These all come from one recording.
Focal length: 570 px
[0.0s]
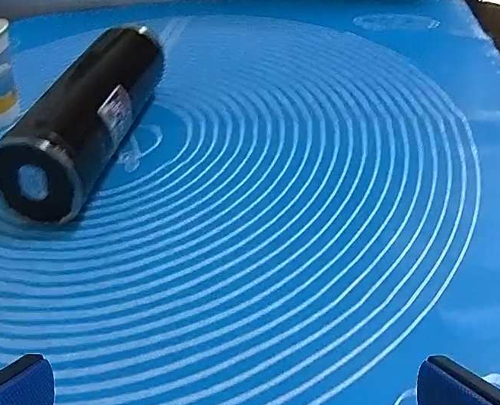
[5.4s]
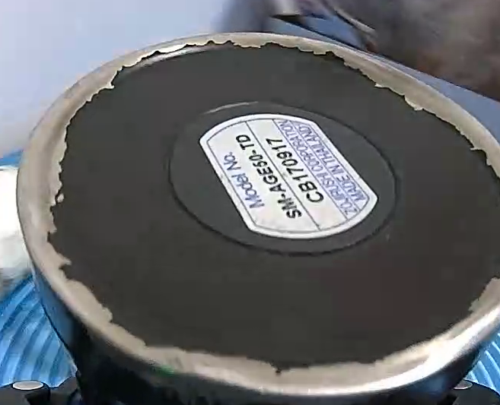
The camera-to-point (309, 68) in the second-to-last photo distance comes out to 50cm.
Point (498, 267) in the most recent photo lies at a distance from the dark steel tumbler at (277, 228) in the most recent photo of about 3cm.
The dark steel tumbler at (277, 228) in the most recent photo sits 8cm from the camera.
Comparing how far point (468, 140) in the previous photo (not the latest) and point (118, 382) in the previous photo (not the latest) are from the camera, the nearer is point (118, 382) in the previous photo (not the latest).
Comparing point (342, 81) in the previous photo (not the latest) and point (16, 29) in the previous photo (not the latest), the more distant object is point (16, 29) in the previous photo (not the latest).
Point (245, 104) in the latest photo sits 10cm from the camera.
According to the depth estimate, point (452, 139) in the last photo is 9cm from the camera.
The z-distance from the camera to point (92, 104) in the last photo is 9cm.
